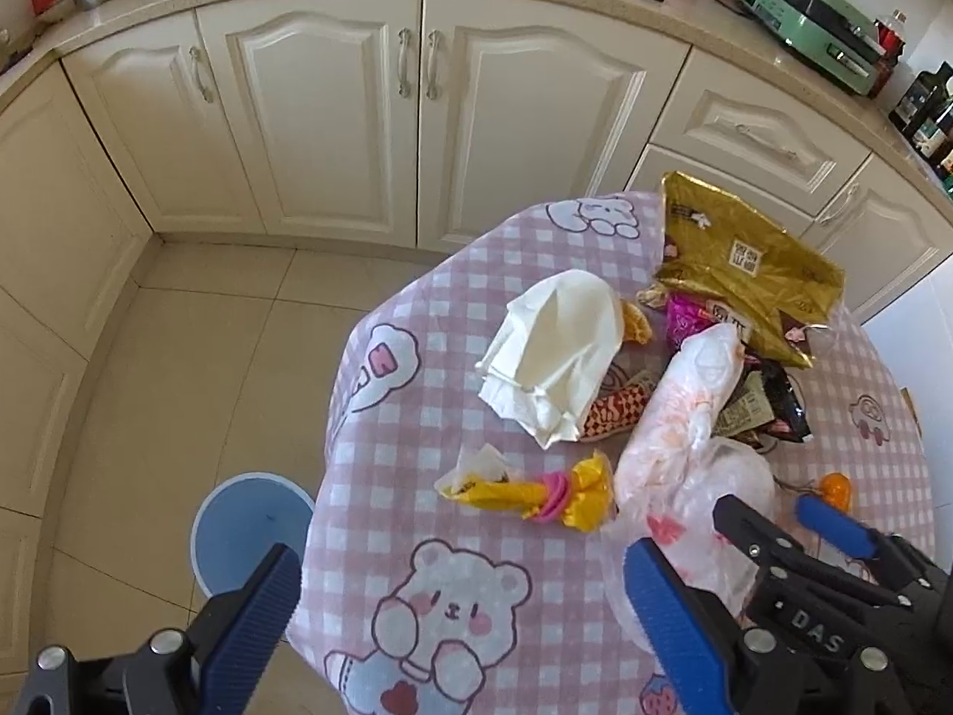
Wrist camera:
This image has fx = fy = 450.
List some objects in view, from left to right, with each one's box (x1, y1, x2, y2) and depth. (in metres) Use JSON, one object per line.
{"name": "blue bucket", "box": [190, 472, 313, 597], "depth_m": 0.766}
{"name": "yellow plastic wrapper", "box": [436, 446, 613, 532], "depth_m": 0.219}
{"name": "white plastic bag", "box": [602, 324, 774, 650], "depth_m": 0.207}
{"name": "yellow plastic wrapper", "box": [656, 172, 845, 367], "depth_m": 0.233}
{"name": "purple snack package", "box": [665, 292, 717, 351], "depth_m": 0.269}
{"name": "black snack package", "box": [755, 358, 811, 443], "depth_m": 0.263}

